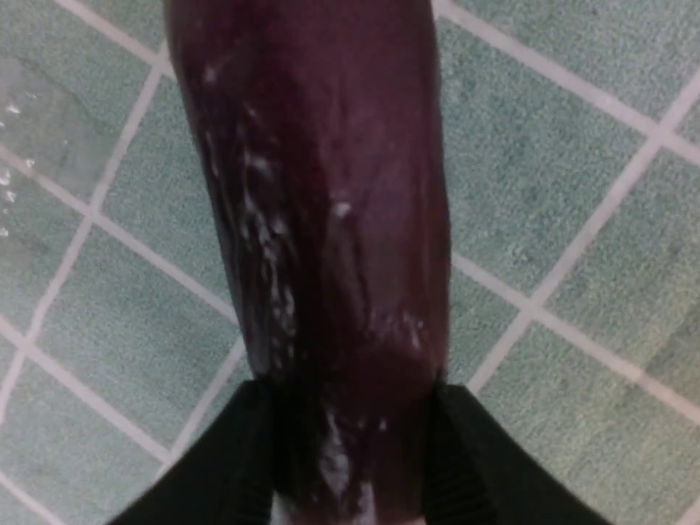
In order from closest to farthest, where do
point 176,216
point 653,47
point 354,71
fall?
point 354,71 → point 653,47 → point 176,216

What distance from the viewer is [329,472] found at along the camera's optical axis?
0.097 metres

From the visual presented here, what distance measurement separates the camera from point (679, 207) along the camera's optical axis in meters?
0.121

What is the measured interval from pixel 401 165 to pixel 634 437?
0.254ft

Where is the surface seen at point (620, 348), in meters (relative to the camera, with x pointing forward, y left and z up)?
(0.127, -0.052, -0.016)

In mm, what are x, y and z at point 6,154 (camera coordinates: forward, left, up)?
(163, 85, 27)

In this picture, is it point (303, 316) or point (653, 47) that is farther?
point (653, 47)

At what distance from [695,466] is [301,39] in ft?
0.351

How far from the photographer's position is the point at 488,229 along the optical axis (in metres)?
0.132

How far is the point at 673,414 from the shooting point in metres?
0.126

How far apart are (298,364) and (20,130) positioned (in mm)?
109

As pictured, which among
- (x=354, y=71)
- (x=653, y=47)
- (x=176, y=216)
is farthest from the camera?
(x=176, y=216)

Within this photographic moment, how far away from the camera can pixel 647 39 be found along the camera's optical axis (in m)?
0.119

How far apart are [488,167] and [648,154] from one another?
0.028m

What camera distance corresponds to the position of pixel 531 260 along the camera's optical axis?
13.0cm

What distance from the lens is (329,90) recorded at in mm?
85

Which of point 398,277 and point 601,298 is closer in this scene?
point 398,277

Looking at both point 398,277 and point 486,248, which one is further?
point 486,248

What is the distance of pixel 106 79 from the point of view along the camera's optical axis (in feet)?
0.498

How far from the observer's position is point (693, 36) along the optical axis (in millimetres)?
117

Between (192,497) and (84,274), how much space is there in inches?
3.88

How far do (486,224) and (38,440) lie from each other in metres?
0.129

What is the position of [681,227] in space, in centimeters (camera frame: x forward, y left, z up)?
(12.2, -6.0, 0.6)
